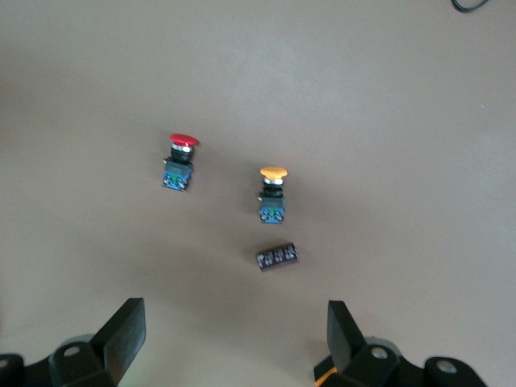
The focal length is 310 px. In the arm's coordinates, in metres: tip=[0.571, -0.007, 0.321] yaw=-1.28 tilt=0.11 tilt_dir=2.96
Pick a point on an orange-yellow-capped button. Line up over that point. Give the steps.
Orange-yellow-capped button: at (271, 172)
Spot straight below the gripper: (261, 189)
Offset right in the picture ≈ 0.016 m
Offset up in the picture ≈ 0.030 m
Picture right, in the arm's axes = (cos(yaw), sin(yaw)) = (cos(-1.28), sin(-1.28)) = (0.287, -0.958)
Picture up, in the arm's axes = (-sin(yaw), cos(yaw)) = (0.958, 0.287)
Move = offset right * picture right + offset up * picture up = 0.016 * (0.287, -0.958) + 0.030 * (0.958, 0.287) = (0.033, -0.007) m
New position = tip + move = (0.571, -0.007) + (0.033, -0.007) = (0.604, -0.014) m
Length of the move = sqrt(0.033^2 + (-0.007)^2) = 0.034 m
Lined up already (within 0.02 m)? 0.034 >= 0.02, so no
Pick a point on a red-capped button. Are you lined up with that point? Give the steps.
Red-capped button: at (181, 140)
Spot straight below the gripper: (261, 189)
Offset right in the picture ≈ -0.110 m
Offset up in the picture ≈ 0.076 m
Picture right, in the arm's axes = (cos(yaw), sin(yaw)) = (cos(-1.28), sin(-1.28)) = (0.287, -0.958)
Picture up, in the arm's axes = (-sin(yaw), cos(yaw)) = (0.958, 0.287)
Move = offset right * picture right + offset up * picture up = -0.110 * (0.287, -0.958) + 0.076 * (0.958, 0.287) = (0.041, 0.127) m
New position = tip + move = (0.571, -0.007) + (0.041, 0.127) = (0.612, 0.120) m
Length of the move = sqrt(0.041^2 + 0.127^2) = 0.133 m
Lined up (within 0.02 m)? 0.133 >= 0.02, so no
